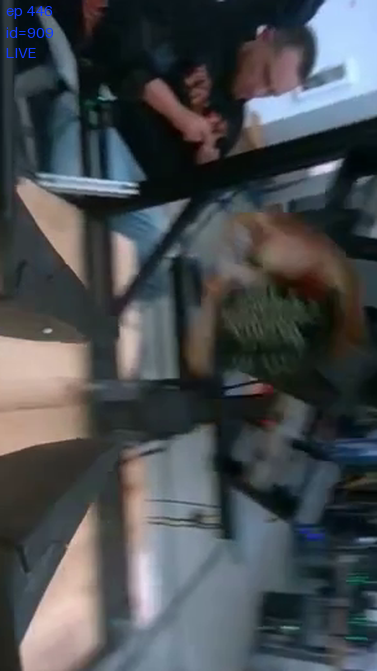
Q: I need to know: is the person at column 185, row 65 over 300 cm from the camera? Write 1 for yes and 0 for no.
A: 0
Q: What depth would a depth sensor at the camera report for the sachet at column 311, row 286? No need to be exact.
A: approx. 16 cm
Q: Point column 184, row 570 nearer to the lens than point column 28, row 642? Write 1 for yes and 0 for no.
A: 0
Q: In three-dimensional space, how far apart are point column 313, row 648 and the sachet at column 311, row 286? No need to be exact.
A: approx. 532 cm
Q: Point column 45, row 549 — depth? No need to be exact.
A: approx. 6 cm
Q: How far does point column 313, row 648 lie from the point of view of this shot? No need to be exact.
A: approx. 420 cm
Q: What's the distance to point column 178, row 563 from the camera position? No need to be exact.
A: approx. 278 cm
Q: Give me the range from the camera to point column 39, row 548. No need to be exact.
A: approx. 6 cm
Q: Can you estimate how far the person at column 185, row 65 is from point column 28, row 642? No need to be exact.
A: approx. 147 cm
